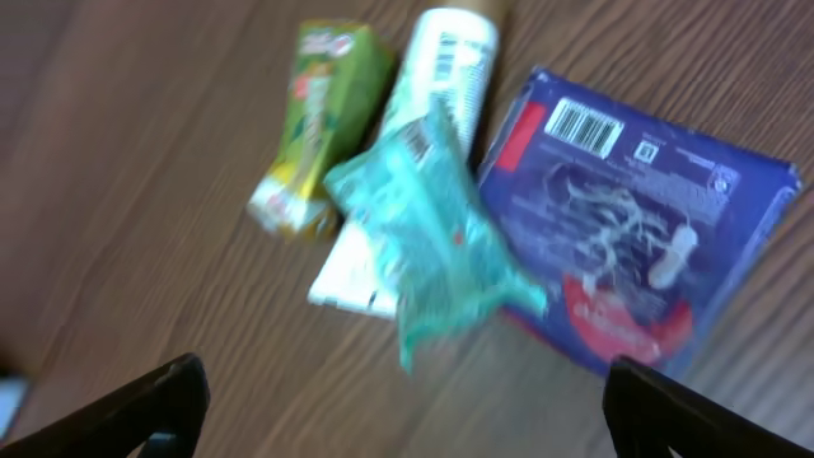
(1) How close are the fingertips to the white bottle at (x=445, y=71), distance-wise?
Solution: 182mm
(2) How big is the gap between the gripper tips and the pale green crinkled packet at (x=402, y=188)?
Solution: 131mm
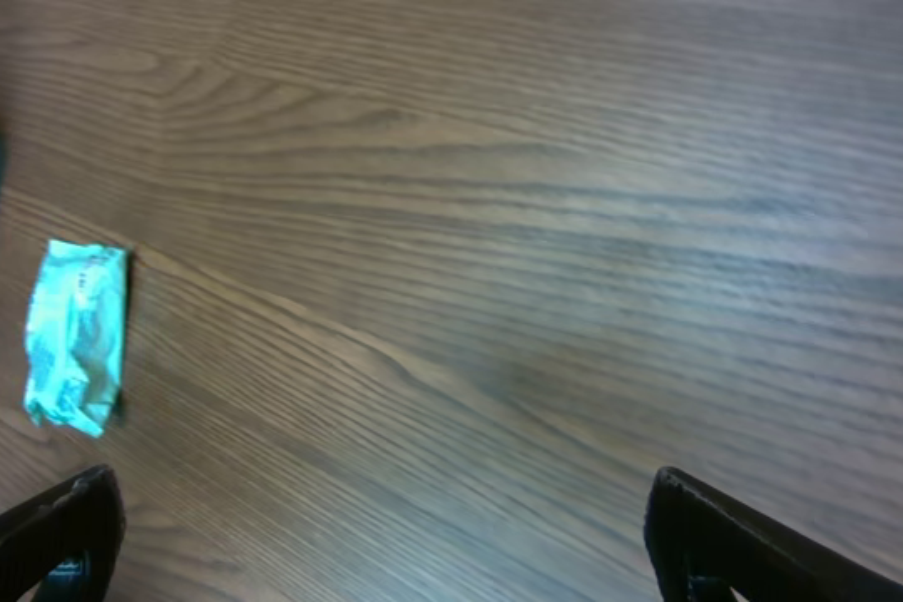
(3) How close are the fingertips to the pale green crinkled packet at (x=76, y=320), distance-wise?
Solution: 320mm
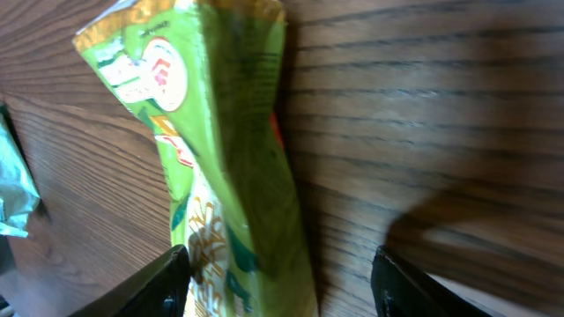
(4) How close are the fingertips to the packet at (x=182, y=55), distance-wise?
Solution: 70mm
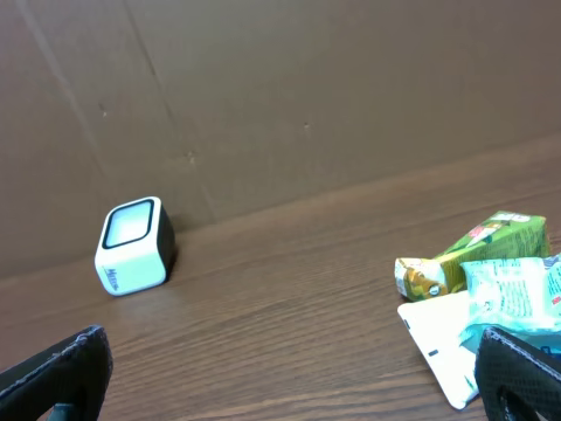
(5) How close are the fingertips to the teal packet at (x=532, y=299), distance-wise?
Solution: 199mm
